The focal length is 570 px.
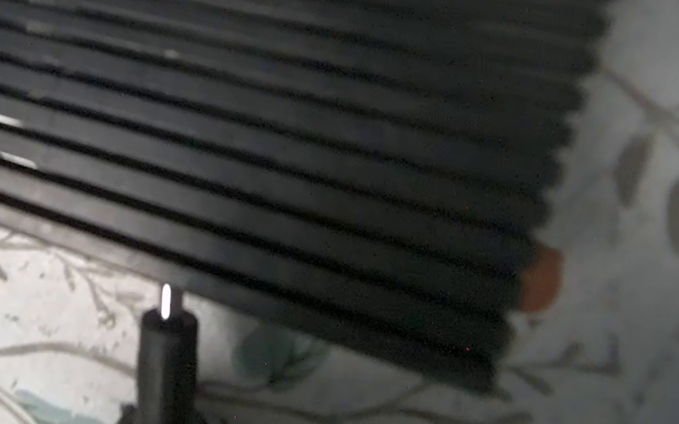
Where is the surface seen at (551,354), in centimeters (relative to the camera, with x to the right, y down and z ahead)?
(2.6, 1.7, 9.2)

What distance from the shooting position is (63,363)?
0.10 metres

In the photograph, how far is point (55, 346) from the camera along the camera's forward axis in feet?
0.31

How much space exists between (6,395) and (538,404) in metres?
0.09

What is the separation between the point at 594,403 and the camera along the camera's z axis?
0.308 feet

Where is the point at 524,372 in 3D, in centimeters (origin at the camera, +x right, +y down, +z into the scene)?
(2.3, 1.9, 9.3)

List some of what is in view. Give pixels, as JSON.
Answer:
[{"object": "plug", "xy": [167, 365]}]

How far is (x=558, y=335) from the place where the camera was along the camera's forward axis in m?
0.09

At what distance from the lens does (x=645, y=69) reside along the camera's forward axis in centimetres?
8.1

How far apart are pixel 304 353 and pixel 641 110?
54 mm

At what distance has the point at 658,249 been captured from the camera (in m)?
0.09

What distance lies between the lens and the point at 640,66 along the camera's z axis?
0.08 meters

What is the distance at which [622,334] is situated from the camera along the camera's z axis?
9.1 cm
